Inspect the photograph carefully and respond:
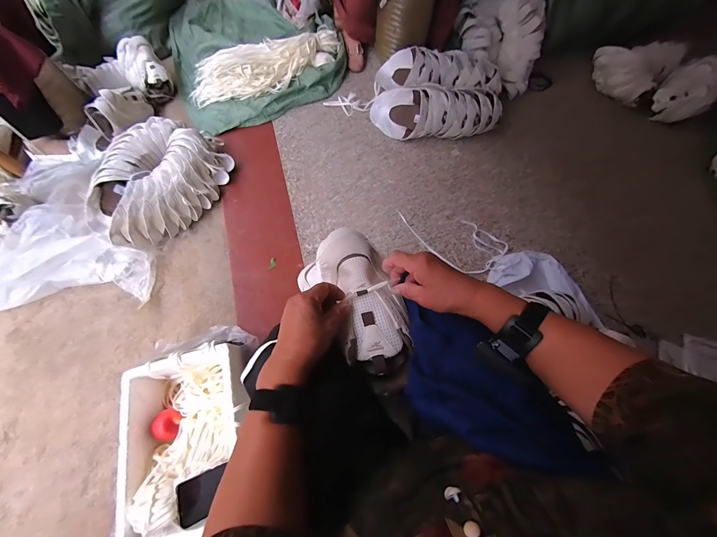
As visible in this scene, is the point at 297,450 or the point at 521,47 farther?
the point at 521,47

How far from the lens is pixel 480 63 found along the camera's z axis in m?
1.17

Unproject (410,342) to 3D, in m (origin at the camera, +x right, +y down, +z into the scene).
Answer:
(0.072, 0.100, 0.419)

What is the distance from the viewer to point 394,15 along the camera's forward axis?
113.6cm

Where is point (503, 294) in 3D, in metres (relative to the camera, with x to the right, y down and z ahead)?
(0.171, 0.031, 0.362)

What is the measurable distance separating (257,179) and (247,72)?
481 mm

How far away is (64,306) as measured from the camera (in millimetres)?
941

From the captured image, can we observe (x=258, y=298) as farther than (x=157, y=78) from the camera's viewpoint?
No

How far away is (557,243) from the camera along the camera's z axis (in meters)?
0.97

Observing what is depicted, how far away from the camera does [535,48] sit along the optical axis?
1.19 metres

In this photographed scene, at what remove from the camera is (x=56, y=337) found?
92.2 cm

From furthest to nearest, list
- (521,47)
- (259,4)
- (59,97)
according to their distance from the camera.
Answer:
(259,4)
(521,47)
(59,97)

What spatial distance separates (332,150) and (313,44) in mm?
483

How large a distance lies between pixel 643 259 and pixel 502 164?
63.6 cm

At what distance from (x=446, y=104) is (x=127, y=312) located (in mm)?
1208

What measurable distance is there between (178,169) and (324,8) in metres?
0.99

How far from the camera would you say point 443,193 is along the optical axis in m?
1.05

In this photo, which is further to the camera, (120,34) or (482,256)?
(120,34)

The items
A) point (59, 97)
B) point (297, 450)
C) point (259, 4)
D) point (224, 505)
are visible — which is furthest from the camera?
point (259, 4)

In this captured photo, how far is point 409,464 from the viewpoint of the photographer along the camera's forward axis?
33.4 centimetres

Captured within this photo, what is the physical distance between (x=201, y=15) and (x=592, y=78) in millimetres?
1656

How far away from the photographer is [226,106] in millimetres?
1145

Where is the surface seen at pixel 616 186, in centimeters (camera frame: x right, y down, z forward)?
(102.4, -32.5, 122.1)
